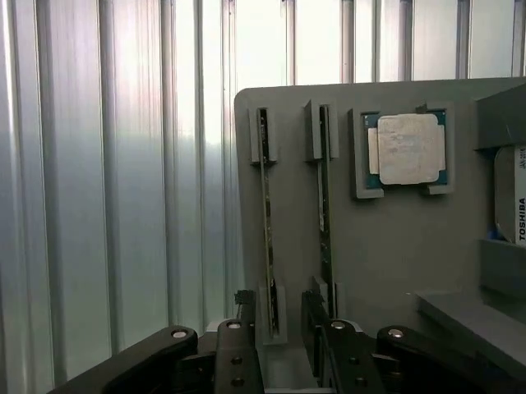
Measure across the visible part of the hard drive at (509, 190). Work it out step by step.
True span: about 5.9 cm
Endpoints: (509, 146), (509, 241)
Span in pixels = 241 - 146 = 95 px
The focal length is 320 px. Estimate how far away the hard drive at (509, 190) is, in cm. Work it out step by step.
Depth = focal length * true span / span in pixels = 320 * 5.9 / 95 = 19.9 cm
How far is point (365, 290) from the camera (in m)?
0.215
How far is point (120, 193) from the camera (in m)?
0.215
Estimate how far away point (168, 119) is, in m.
0.214
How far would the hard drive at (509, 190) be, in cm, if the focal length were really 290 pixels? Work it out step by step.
Depth = focal length * true span / span in pixels = 290 * 5.9 / 95 = 18.0 cm
